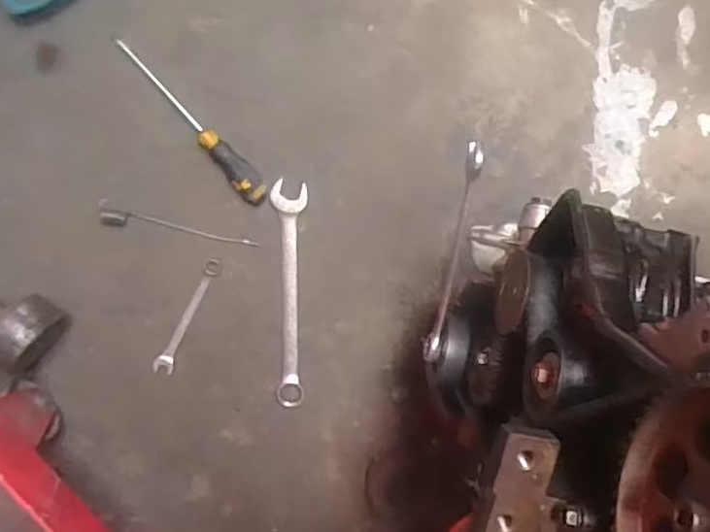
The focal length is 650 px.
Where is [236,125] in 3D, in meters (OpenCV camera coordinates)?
(-0.142, -0.168, 0.778)

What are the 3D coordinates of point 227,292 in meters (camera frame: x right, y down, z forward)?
(-0.160, 0.034, 0.818)

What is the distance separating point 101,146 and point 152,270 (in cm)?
16.2

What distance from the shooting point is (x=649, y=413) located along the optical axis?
11.70 inches

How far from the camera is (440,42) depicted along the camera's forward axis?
0.78 m

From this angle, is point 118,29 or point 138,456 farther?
point 138,456

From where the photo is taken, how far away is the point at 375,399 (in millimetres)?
848

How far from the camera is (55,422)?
0.82m

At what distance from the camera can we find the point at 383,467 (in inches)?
33.32

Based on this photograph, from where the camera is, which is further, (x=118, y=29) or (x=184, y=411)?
(x=184, y=411)

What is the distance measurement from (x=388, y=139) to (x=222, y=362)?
1.154 ft

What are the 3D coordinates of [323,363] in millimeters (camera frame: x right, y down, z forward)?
(-40, 125, 834)

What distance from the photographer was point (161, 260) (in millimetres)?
804

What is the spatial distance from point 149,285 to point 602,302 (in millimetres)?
573

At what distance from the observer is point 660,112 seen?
0.79m

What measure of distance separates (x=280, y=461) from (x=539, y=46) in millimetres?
618

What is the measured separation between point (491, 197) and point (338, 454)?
1.282ft

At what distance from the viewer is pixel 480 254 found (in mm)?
619

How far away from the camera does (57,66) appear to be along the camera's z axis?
2.539ft

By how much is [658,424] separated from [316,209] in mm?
558
